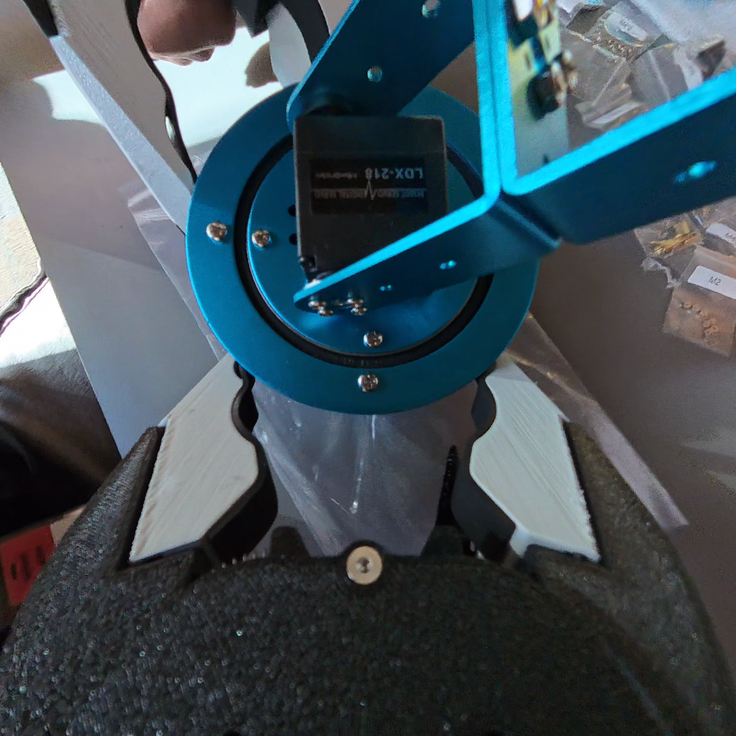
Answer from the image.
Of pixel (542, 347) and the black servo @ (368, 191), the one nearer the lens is the black servo @ (368, 191).
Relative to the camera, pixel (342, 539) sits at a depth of 16 centimetres.
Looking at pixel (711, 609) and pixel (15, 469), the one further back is pixel (15, 469).
